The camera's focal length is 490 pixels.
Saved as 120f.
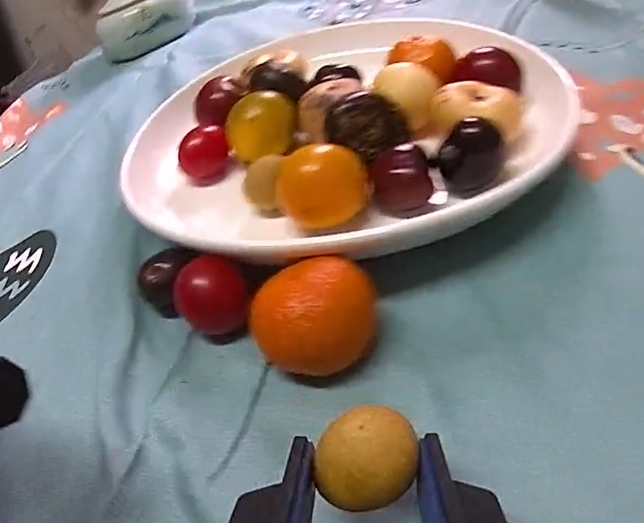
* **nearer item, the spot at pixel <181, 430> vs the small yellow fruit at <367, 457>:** the small yellow fruit at <367, 457>
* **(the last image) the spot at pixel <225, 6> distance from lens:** 61.8 centimetres
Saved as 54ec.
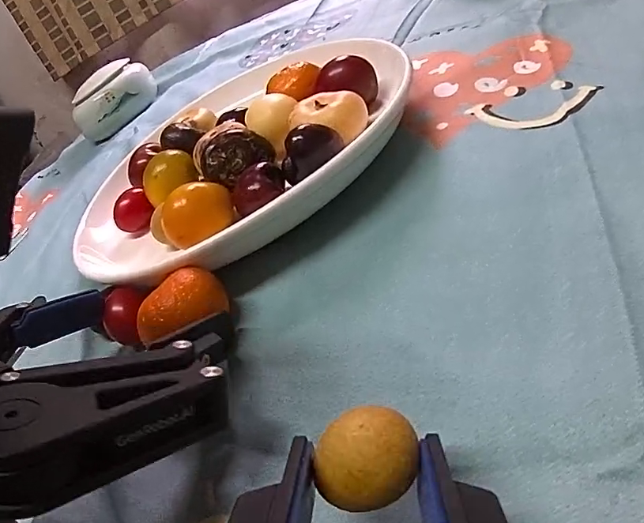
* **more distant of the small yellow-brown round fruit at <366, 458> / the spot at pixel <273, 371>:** the spot at pixel <273, 371>
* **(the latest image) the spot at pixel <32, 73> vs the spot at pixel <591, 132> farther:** the spot at pixel <32, 73>
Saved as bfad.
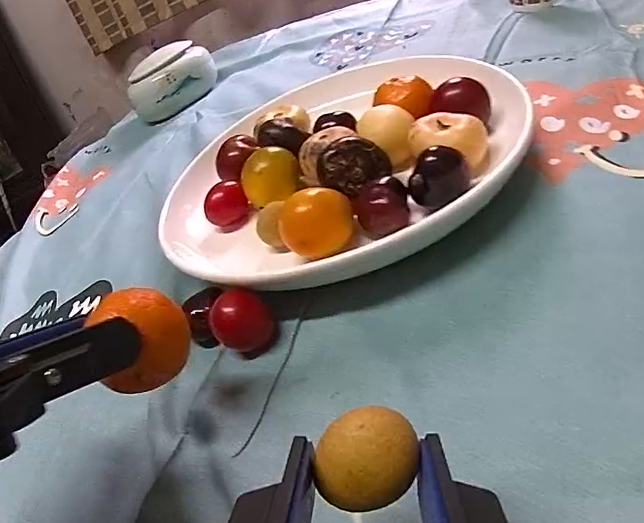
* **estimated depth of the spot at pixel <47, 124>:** 159.3 centimetres
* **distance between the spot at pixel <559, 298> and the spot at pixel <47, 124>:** 189.9 centimetres
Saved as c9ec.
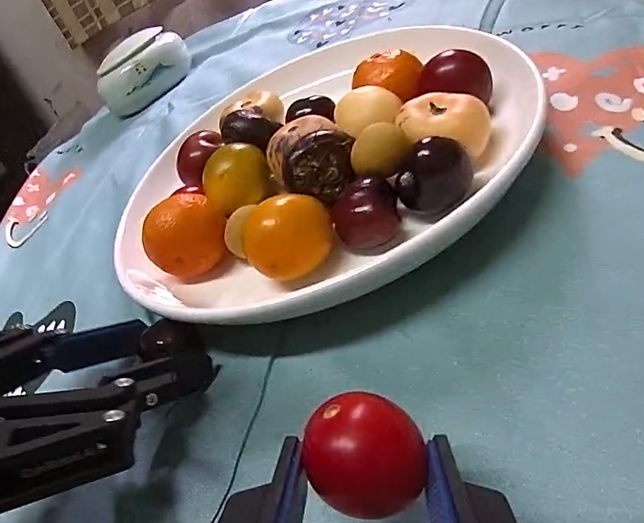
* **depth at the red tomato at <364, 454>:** 9.9 centimetres
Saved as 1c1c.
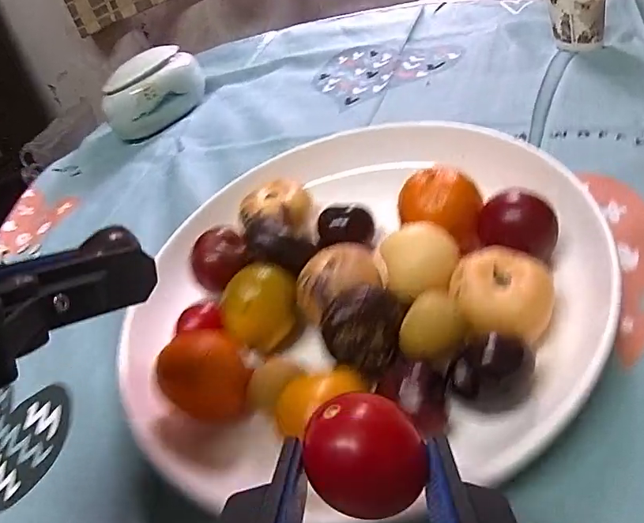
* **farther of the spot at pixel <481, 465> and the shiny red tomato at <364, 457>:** the spot at pixel <481, 465>
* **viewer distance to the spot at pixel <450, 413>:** 18.9 centimetres
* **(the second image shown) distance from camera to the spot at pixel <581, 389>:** 12.5 centimetres
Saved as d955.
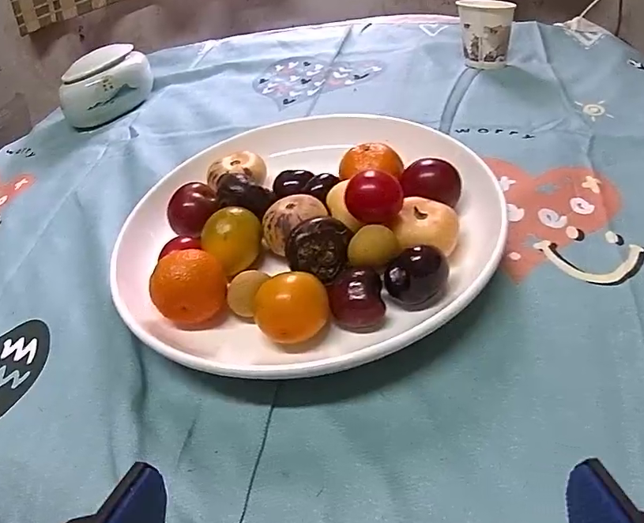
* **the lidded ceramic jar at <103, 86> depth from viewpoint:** 56.2 centimetres
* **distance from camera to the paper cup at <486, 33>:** 51.0 centimetres
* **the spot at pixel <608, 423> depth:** 19.7 centimetres
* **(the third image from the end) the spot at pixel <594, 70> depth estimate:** 25.4 centimetres
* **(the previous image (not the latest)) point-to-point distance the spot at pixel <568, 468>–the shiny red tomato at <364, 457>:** 11.0 centimetres
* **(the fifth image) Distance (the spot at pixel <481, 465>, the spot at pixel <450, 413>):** 4.0 centimetres
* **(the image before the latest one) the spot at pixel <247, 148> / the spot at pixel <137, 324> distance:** 23.2 centimetres
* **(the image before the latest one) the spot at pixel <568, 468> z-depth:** 15.9 centimetres
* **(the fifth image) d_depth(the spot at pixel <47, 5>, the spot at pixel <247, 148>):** 79.4 centimetres
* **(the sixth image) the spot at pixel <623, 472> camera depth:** 17.5 centimetres
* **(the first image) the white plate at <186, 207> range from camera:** 25.6 centimetres
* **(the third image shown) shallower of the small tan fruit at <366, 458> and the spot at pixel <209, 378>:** the small tan fruit at <366, 458>
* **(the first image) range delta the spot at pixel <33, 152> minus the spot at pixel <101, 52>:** -21.2 centimetres
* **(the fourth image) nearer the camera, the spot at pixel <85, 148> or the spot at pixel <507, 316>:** the spot at pixel <507, 316>
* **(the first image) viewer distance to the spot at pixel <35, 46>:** 139.5 centimetres
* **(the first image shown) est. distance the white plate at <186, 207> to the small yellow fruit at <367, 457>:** 19.0 centimetres
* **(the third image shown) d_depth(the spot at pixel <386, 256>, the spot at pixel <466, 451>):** 5.7 centimetres
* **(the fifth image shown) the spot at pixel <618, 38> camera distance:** 41.5 centimetres
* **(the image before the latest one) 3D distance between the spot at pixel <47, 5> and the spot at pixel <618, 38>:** 158.4 centimetres
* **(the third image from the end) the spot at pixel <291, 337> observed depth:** 20.7 centimetres
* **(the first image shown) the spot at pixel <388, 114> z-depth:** 22.5 centimetres
